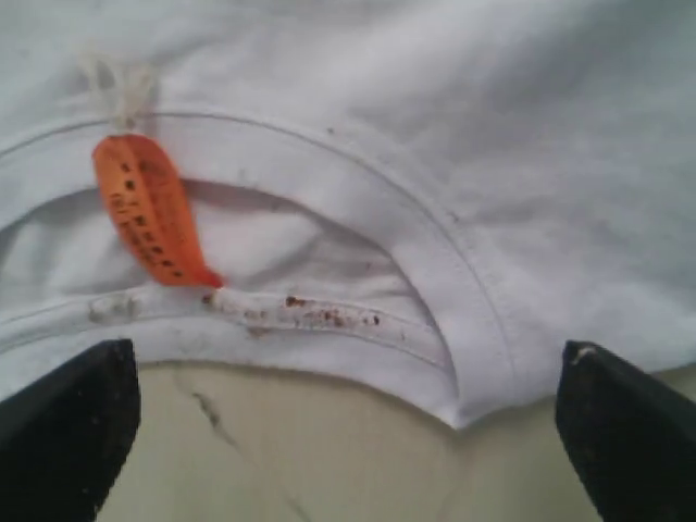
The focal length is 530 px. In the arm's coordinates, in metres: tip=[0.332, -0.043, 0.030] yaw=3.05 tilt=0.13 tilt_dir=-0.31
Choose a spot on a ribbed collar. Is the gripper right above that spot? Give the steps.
Ribbed collar: pixel (360, 206)
Spot straight below the gripper: (369, 300)
Gap right in the image ≈ -0.003 m
Gap up in the image ≈ 0.029 m
Image right, in the arm's axes = (cos(yaw), sin(yaw)) = (cos(3.05), sin(3.05)) = (-0.996, 0.091)
Image up, in the arm's axes = (-sin(yaw), cos(yaw)) = (-0.091, -0.996)
Move = gap right × image right + gap up × image up = -0.003 × (-0.996, 0.091) + 0.029 × (-0.091, -0.996) = (0.000, -0.029) m
Goal = tip + move = (0.332, -0.043) + (0.000, -0.029) = (0.332, -0.072) m
Distance to move = √(0.000² + (-0.029)²) = 0.029 m
Lined up (within 0.02 m)? 0.029 ≥ 0.02, so no
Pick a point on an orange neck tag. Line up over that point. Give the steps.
Orange neck tag: pixel (148, 212)
Spot straight below the gripper: (369, 300)
Gap right in the image ≈ -0.058 m
Gap up in the image ≈ 0.029 m
Image right, in the arm's axes = (cos(yaw), sin(yaw)) = (cos(3.05), sin(3.05)) = (-0.996, 0.091)
Image up, in the arm's axes = (-sin(yaw), cos(yaw)) = (-0.091, -0.996)
Move = gap right × image right + gap up × image up = -0.058 × (-0.996, 0.091) + 0.029 × (-0.091, -0.996) = (0.055, -0.034) m
Goal = tip + move = (0.332, -0.043) + (0.055, -0.034) = (0.387, -0.077) m
Distance to move = √(0.055² + (-0.034)²) = 0.065 m
Lined up to begin with (within 0.02 m)? 0.065 ≥ 0.02, so no
